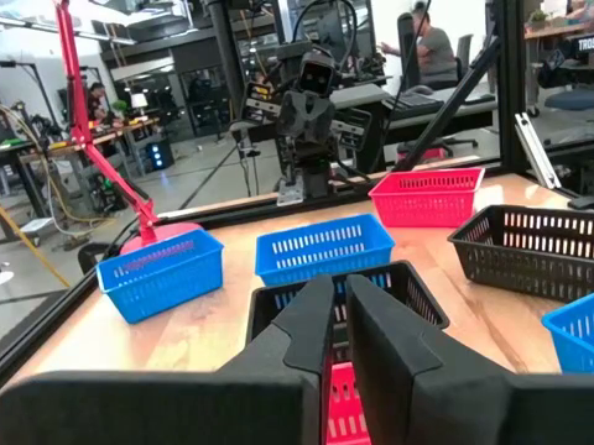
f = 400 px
Q1. If arms enter from the left and right edges of the photo and the nearer arm always does the grasp, should the left arm take the blue basket seen at (x=168, y=272)?
A1. yes

Q2. Suppose the lens faces north horizontally: is the black basket seen at (x=535, y=267) more to the east or west of the image centre?
A2. east

Q3. If air were blown at the blue basket seen at (x=168, y=272) from the outside inward toward the photo's middle, which way would the blue basket seen at (x=168, y=272) be pushed, right or left?
A3. right

